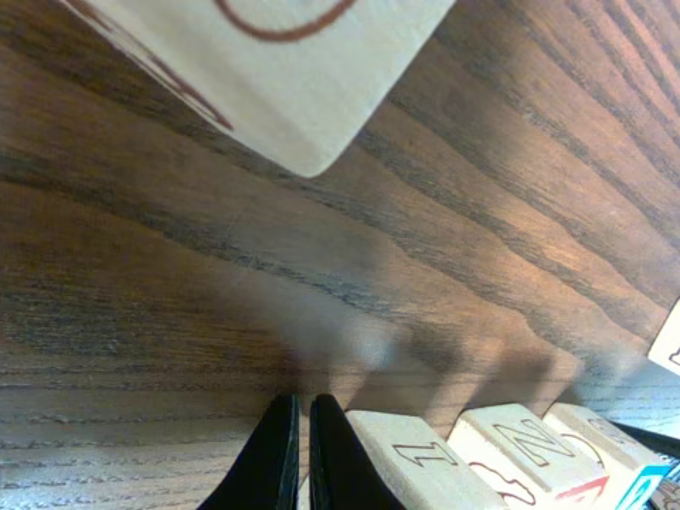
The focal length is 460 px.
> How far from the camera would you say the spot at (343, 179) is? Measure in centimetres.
8.2 cm.
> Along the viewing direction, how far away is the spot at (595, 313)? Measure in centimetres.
15.8 cm.
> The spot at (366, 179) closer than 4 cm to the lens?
No.
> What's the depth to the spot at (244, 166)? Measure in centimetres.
7.0 cm.
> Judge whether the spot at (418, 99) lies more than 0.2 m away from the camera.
No.
